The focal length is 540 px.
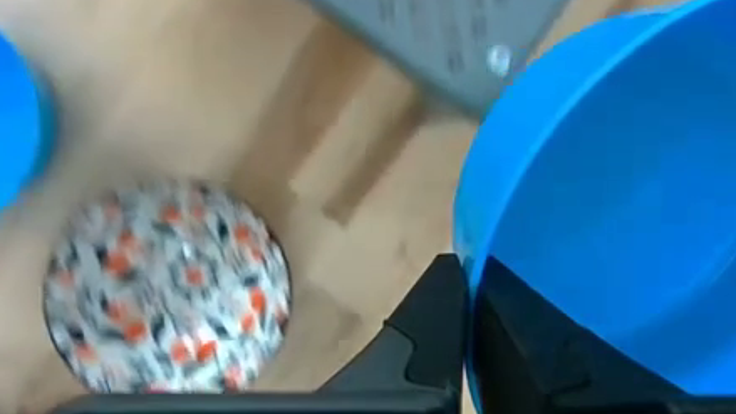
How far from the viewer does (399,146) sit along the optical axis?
36.0 centimetres

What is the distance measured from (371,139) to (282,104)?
0.06 meters

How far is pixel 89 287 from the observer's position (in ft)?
1.01

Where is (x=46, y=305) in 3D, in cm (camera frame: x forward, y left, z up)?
(28.8, 15.9, -4.9)

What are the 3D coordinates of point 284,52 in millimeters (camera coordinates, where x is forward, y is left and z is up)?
(347, 52, 98)

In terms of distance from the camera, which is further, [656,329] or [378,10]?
[378,10]

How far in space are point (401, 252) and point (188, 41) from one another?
188mm

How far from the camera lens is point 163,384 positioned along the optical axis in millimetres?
310

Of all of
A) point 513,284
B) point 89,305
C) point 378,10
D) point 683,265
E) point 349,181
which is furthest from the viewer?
point 349,181

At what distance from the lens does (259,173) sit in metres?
0.35

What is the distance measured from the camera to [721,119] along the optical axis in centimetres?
13.6

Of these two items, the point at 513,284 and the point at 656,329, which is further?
the point at 656,329

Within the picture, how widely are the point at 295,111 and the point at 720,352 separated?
271mm

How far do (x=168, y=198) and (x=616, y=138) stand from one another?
0.837ft

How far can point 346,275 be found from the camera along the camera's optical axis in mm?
364

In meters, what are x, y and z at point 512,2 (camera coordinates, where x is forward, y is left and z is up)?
(0.223, -0.061, 0.087)

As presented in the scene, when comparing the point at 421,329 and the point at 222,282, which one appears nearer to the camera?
the point at 421,329

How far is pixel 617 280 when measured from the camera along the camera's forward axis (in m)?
0.15

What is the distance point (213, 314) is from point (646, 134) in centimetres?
27.2

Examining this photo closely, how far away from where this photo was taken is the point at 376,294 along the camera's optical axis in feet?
1.21

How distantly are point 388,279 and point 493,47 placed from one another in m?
0.19

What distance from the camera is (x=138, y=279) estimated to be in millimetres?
330

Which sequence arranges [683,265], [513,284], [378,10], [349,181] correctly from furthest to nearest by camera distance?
[349,181] > [378,10] > [683,265] > [513,284]
